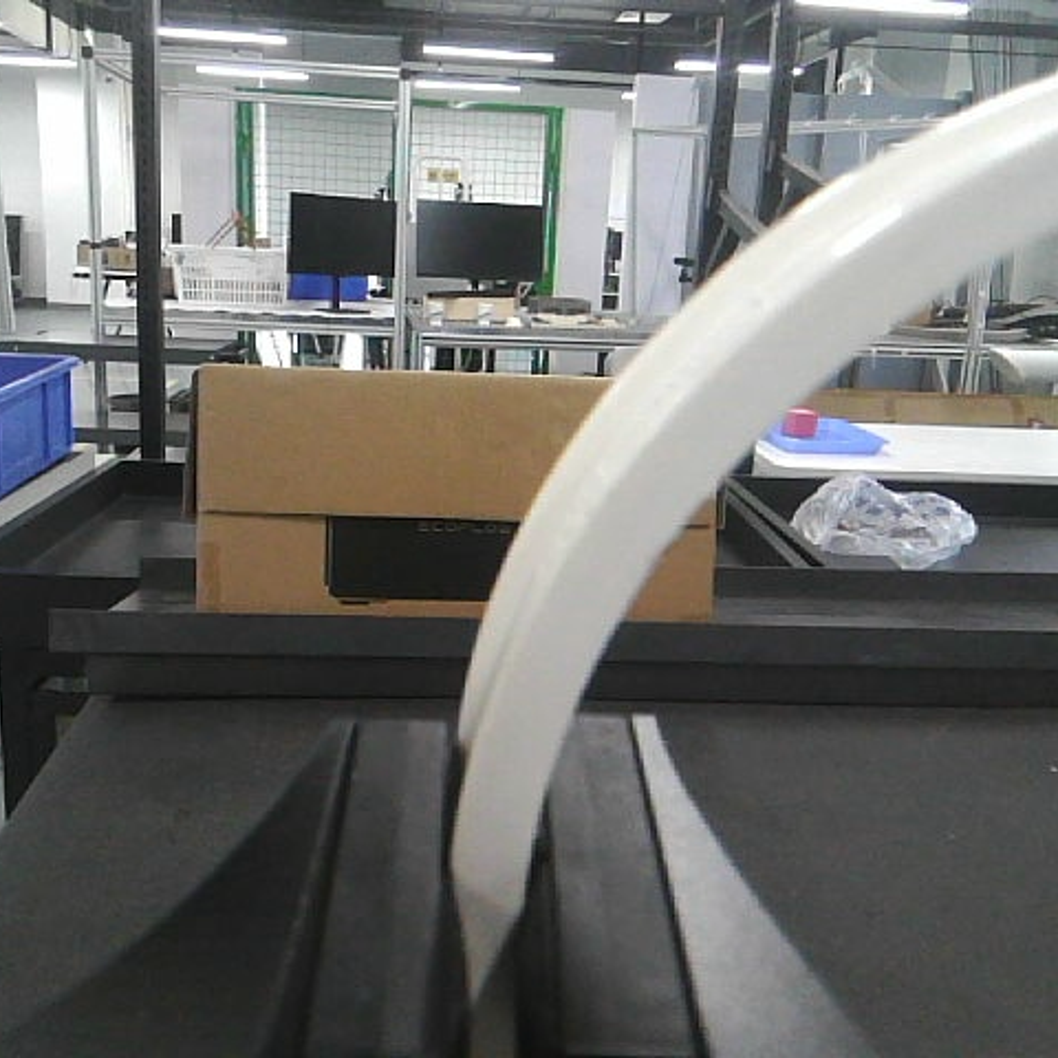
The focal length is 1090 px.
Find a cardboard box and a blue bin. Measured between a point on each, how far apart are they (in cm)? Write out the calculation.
Cardboard box: at (355, 490), depth ≈ 92.7 cm
Blue bin: at (3, 424), depth ≈ 151.9 cm
Gap in the image plane ≈ 55.7 cm
Depth gap = 151.9 - 92.7 = 59.2 cm
Total distance = sqrt(gap in the image plane^2 + depth gap^2) = sqrt(55.7^2 + 59.2^2) = 81.3 cm
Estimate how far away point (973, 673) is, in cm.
98.1
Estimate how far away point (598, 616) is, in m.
0.08
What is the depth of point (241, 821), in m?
0.76
